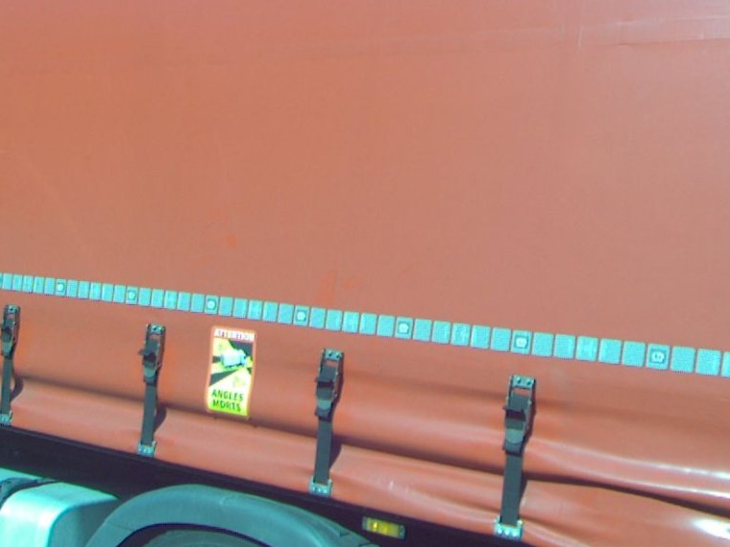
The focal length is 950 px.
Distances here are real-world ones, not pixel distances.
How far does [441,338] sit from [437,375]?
11 cm

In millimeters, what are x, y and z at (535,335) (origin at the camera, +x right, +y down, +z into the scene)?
(400, 144, 2197)

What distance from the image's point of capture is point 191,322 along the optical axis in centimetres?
303

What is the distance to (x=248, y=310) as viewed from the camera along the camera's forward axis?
9.62ft

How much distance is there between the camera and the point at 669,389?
232 centimetres

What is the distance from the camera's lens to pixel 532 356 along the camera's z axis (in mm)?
2197

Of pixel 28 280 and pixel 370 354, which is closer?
pixel 370 354

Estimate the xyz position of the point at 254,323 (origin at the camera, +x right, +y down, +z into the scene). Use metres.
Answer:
(-0.31, 0.14, 2.68)

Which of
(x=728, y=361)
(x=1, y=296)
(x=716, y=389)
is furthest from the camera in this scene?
(x=1, y=296)

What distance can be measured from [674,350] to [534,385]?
0.67 metres

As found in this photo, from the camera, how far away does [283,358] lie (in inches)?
121

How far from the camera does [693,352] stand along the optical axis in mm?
1985

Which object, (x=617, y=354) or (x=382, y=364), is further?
(x=382, y=364)

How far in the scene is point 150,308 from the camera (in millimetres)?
2828

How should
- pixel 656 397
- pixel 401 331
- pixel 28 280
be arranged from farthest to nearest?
pixel 28 280 > pixel 401 331 > pixel 656 397

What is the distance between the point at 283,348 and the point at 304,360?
0.27 feet

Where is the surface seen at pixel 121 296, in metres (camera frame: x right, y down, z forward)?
(-0.71, 0.07, 2.82)

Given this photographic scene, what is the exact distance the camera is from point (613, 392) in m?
2.54

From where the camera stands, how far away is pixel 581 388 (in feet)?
8.40

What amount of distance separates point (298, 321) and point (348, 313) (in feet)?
0.51

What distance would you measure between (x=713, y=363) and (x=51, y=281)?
6.75 feet

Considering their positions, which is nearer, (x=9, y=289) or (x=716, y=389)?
(x=716, y=389)

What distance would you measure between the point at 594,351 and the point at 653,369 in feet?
1.00
